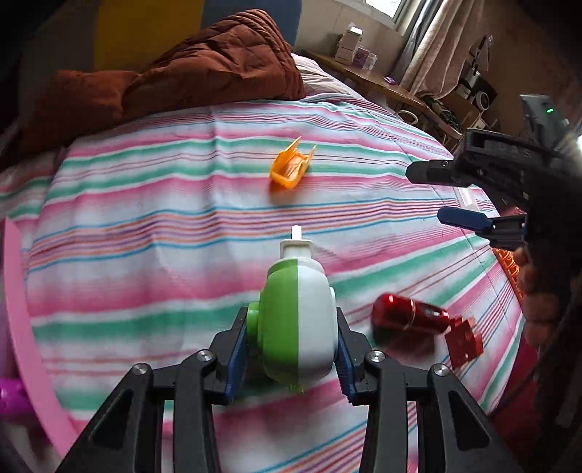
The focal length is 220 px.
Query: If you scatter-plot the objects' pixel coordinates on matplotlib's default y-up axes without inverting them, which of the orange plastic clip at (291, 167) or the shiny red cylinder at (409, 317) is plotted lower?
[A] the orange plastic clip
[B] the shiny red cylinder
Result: A
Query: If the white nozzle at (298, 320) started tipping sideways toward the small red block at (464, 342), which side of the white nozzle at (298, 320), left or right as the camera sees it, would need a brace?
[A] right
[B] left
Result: A
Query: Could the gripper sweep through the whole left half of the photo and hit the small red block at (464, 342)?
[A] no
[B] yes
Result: A
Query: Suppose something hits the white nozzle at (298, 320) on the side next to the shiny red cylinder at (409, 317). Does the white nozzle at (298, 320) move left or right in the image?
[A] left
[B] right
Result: A
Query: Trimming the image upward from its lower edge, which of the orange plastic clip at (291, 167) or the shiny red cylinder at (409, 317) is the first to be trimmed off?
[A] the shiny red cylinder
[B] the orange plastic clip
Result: A
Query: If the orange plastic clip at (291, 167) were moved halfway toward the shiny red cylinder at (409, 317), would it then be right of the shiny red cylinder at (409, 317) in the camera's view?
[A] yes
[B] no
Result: B
